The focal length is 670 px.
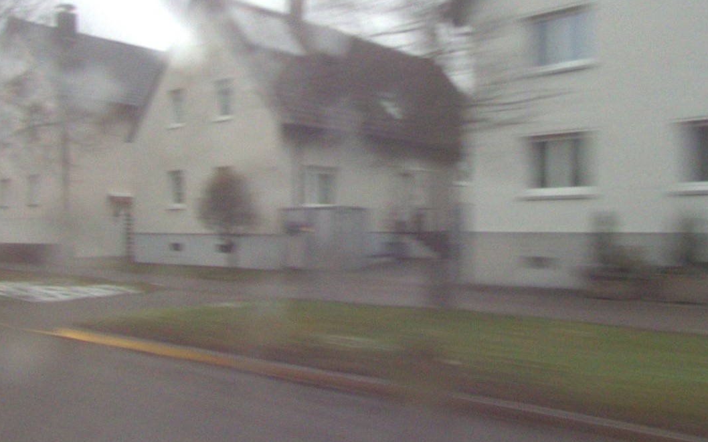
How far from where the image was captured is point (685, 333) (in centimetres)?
832

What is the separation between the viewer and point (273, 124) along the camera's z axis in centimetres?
2049

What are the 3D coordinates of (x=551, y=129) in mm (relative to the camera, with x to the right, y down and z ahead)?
(4290, -1949, 14941)

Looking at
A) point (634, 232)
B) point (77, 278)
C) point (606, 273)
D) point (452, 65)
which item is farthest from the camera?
point (77, 278)

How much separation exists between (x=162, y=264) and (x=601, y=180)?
48.9ft

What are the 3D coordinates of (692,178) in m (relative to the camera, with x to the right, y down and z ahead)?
(6.50, -0.81, 13.32)

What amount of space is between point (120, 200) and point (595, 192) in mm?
21548

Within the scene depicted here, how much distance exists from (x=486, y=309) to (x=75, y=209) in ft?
73.7

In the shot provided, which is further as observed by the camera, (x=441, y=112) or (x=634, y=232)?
(x=634, y=232)

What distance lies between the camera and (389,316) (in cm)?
906

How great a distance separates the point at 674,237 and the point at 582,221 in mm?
1821

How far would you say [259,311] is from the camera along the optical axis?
32.4ft

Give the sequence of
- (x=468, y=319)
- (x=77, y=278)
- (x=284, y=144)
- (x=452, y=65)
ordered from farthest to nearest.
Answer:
(x=284, y=144)
(x=77, y=278)
(x=452, y=65)
(x=468, y=319)

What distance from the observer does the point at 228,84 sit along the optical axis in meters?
22.0

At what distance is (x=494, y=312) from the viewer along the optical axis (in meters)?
9.66

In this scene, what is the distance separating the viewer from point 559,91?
14.8m

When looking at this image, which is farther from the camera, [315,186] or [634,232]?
[315,186]

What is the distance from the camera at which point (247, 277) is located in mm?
17901

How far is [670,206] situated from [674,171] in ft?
2.21

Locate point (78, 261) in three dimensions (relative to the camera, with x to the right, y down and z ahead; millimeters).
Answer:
(-10592, 1496, 24985)

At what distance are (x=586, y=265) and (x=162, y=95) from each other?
15899 mm

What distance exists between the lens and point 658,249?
1347 cm

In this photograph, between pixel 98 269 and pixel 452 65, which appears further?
pixel 98 269
